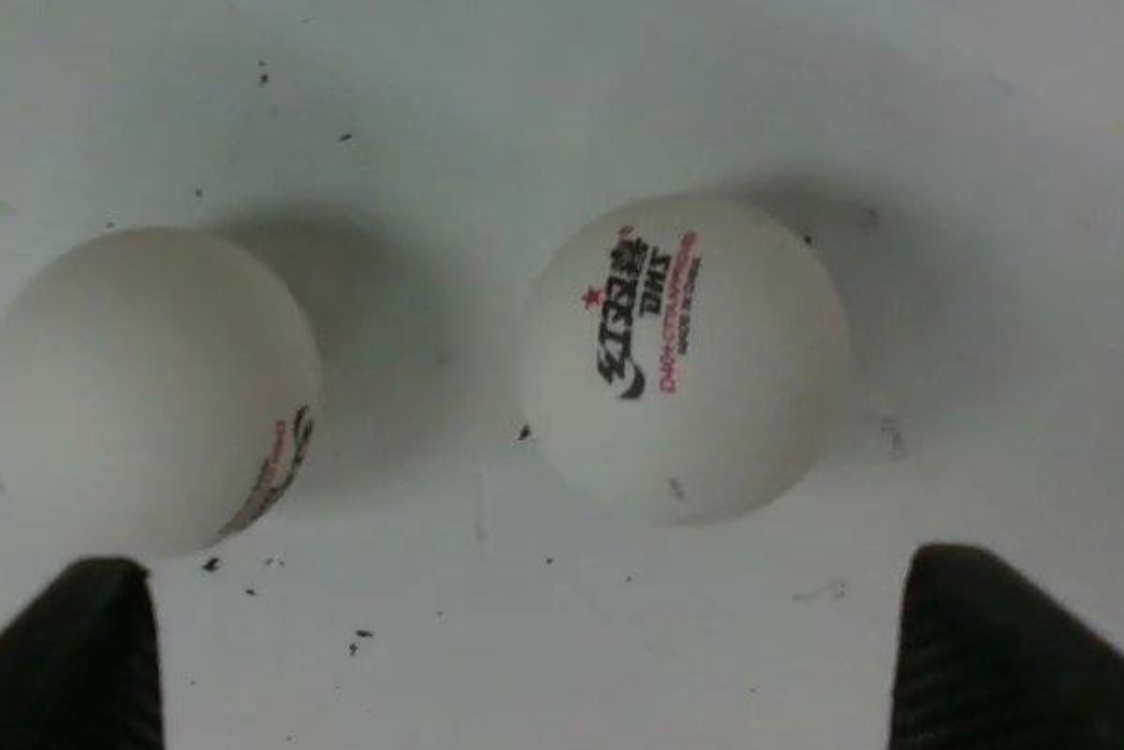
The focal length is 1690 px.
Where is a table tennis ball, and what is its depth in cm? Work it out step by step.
Location: (686, 323)
Edges: (631, 511), (734, 201)
Span in the image = √((734 - 631)² + (511 - 201)²) = 327 px
Real span ≈ 3.8 cm
Distance = focal length · real span / span in the image = 1690 · 3.8 / 327 = 19.6 cm
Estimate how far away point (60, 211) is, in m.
0.22
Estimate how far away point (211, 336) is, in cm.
19.2
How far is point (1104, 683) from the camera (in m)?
0.09
